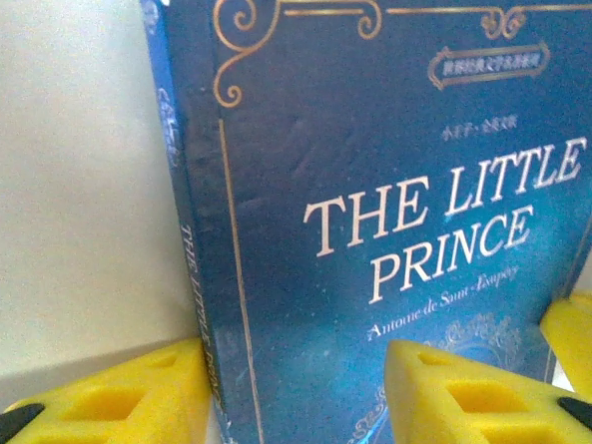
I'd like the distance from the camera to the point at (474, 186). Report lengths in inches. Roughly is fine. The point at (474, 186) sits about 4 in away.
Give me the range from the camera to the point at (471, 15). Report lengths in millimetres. 79 mm from the camera.
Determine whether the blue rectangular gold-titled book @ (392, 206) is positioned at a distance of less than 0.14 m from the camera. Yes.
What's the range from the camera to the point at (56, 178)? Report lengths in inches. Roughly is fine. It's roughly 3 in from the lens.
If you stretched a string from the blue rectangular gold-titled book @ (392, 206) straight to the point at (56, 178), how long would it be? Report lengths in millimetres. About 67 mm, straight-line.
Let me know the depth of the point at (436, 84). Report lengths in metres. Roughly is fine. I'd say 0.08 m.
